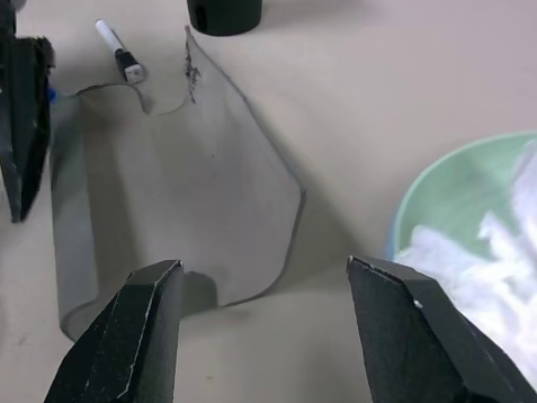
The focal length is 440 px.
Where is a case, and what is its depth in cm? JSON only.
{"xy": [175, 205], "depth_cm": 21.6}
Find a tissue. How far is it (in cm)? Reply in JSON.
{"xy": [535, 260], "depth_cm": 13.8}
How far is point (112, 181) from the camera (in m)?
0.23
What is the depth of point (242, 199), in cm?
21.5
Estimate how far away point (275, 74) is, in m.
0.30
